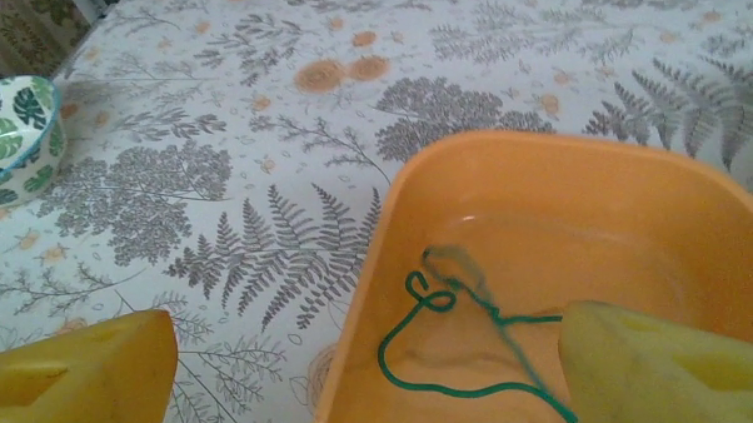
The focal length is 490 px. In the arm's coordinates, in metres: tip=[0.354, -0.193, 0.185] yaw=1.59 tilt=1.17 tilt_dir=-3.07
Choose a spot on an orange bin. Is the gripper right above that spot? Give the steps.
Orange bin: at (653, 190)
Going straight down, the gripper lands: below the image
Gap right in the image: about 0.128 m
Gap up in the image: about 0.104 m
Image right, in the arm's axes = (cos(yaw), sin(yaw)) = (cos(1.59), sin(1.59)) = (-0.019, 1.000)
Image up, in the arm's axes = (-sin(yaw), cos(yaw)) = (-1.000, -0.019)
Move = gap right * image right + gap up * image up = 0.128 * (-0.019, 1.000) + 0.104 * (-1.000, -0.019) = (-0.106, 0.126) m
Goal = tip + move = (0.354, -0.193) + (-0.106, 0.126) = (0.248, -0.067) m
Length of the move = sqrt((-0.106)^2 + 0.126^2) = 0.165 m
Lined up (within 0.02 m)? 0.165 >= 0.02, so no
